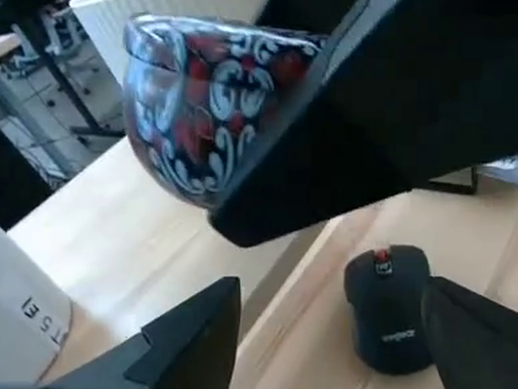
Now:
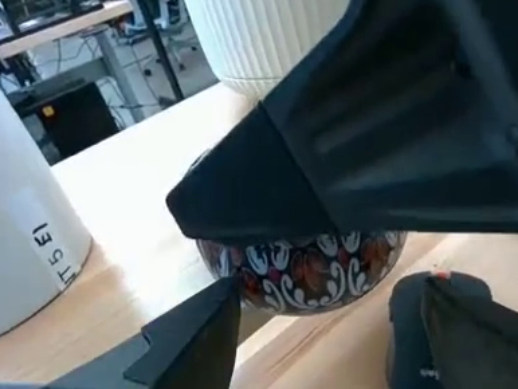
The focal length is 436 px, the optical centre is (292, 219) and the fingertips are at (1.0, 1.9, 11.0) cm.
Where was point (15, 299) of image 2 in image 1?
[16, 367]
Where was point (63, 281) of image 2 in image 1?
[57, 343]
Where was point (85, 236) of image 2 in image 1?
[64, 299]
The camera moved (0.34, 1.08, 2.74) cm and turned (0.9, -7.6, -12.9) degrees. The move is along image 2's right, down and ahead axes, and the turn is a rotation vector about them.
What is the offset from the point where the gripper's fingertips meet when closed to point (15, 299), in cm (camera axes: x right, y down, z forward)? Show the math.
In image 1: (16, 367)
Lens distortion: small
Without the rotation = (16, 367) rotated by (-0.9, 7.6, 12.9) degrees = (66, 309)
Shift in x = 66 − 15 = 51 px
Pixels from centre = 66 − 292 = -226 px
Depth = (focal length × move right − pixels from centre × move ahead) ÷ shift = (436 × 0.34 − (-226) × 2.74) ÷ 51 = (148.24 − (-619.24)) ÷ 51 = 767.48 ÷ 51 = 15.0 cm
Right of the camera = (x − centre x) × depth ÷ focal length = (15 − 292) × 15.0 ÷ 436 = -9.5 cm
Down from the camera = (y − centre y) × depth ÷ focal length = (299 − 219) × 15.0 ÷ 436 = 2.8 cm
Offset = (right, down, depth) − fingertips = (-9.5, 2.8, 15.0) − (1.0, 1.9, 11.0) = (-10.5, 0.9, 4.0) cm
Would the fingertips close on that exact spot? no
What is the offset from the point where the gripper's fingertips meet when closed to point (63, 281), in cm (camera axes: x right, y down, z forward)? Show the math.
In image 1: (57, 343)
Lens distortion: small
Without the rotation = (57, 343) rotated by (-0.9, 7.6, 12.9) degrees = (105, 296)
Shift in x = 105 − 63 = 42 px
Pixels from centre = 105 − 292 = -187 px
Depth = (focal length × move right − pixels from centre × move ahead) ÷ shift = (436 × 0.34 − (-187) × 2.74) ÷ 42 = (148.24 − (-512.38)) ÷ 42 = 660.62 ÷ 42 = 15.7 cm
Right of the camera = (x − centre x) × depth ÷ focal length = (63 − 292) × 15.7 ÷ 436 = -8.2 cm
Down from the camera = (y − centre y) × depth ÷ focal length = (281 − 219) × 15.7 ÷ 436 = 2.2 cm
Offset = (right, down, depth) − fingertips = (-8.2, 2.2, 15.7) − (1.0, 1.9, 11.0) = (-9.2, 0.3, 4.7) cm
Would the fingertips close on that exact spot? no
